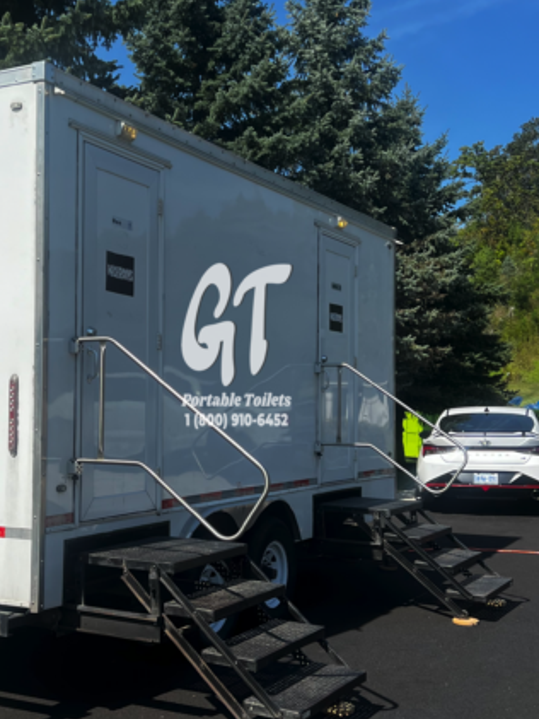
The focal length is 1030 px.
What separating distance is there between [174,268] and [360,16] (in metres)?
16.3

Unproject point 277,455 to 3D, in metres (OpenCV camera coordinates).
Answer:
(0.05, 0.72, 7.83)

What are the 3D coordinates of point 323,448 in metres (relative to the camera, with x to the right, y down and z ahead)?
(0.44, 0.74, 8.63)

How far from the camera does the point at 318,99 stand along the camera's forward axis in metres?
20.3

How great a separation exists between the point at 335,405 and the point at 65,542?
3.96 m

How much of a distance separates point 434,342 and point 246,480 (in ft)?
48.3

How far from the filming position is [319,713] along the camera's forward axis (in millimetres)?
5556

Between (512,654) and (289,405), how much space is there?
2387mm

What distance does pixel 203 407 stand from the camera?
267 inches

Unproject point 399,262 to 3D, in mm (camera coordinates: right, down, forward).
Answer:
(2525, -1898, 20400)

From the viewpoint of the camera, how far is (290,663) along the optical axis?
6320 mm

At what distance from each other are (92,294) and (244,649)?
206 centimetres

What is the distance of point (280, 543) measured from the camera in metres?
7.89

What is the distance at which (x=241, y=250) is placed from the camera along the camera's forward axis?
7.27 metres

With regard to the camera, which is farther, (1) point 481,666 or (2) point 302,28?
(2) point 302,28

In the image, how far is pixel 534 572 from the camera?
1054 cm

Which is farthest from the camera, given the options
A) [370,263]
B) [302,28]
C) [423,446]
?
[302,28]

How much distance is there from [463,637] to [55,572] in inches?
146

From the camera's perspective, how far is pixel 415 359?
20.9 meters

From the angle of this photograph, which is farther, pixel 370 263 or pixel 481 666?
pixel 370 263

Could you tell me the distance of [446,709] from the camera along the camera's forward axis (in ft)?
19.7

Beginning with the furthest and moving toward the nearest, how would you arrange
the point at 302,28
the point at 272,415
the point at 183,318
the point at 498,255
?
the point at 498,255 > the point at 302,28 > the point at 272,415 > the point at 183,318

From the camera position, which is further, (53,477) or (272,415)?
(272,415)
